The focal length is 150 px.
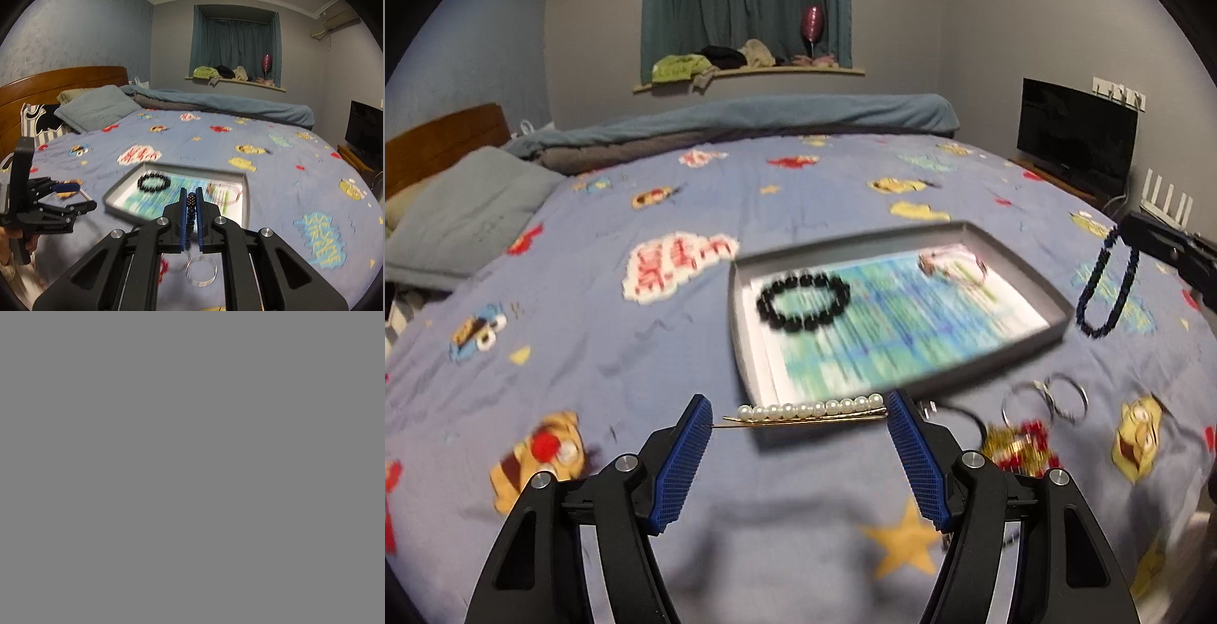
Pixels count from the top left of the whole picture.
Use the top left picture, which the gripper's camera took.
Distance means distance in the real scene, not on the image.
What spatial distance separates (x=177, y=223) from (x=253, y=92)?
2368 millimetres

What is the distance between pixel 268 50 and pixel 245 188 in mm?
2856

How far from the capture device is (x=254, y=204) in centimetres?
29.6

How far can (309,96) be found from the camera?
1614mm

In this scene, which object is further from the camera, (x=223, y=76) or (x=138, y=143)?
(x=223, y=76)

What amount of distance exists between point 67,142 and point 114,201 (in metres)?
0.59

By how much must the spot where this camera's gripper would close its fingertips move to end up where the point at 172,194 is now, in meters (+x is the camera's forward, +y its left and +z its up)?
(0.209, 0.040, -0.054)

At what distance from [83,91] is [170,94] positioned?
794 mm

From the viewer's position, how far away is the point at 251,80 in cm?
214.5

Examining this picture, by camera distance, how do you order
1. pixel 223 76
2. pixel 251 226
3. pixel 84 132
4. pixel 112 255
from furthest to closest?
pixel 223 76 → pixel 84 132 → pixel 251 226 → pixel 112 255

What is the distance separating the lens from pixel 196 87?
217.5 centimetres

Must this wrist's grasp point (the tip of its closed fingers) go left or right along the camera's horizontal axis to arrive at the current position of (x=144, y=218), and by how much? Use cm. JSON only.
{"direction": "left", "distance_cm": 7.9}

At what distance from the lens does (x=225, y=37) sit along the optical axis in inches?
81.36

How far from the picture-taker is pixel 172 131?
741mm

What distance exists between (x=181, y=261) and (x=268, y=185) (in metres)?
0.29

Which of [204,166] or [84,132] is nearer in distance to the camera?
[204,166]

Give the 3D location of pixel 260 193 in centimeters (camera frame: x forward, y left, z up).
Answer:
(33.1, -17.7, -9.1)

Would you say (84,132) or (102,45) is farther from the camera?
(102,45)

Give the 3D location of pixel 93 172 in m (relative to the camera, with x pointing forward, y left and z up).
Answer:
(0.408, 0.316, -0.051)

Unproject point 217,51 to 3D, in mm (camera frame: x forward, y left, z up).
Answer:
(2252, -536, 2006)

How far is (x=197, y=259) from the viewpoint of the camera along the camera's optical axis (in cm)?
19.0

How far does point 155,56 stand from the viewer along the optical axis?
2.06 meters

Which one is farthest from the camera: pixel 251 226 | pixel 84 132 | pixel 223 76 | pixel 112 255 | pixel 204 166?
pixel 223 76

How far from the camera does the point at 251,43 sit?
6.521 ft

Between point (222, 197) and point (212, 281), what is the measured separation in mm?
198

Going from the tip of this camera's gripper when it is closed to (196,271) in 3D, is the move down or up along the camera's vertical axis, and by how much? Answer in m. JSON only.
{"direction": "down", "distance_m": 0.134}

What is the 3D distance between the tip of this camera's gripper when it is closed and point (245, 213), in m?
0.18
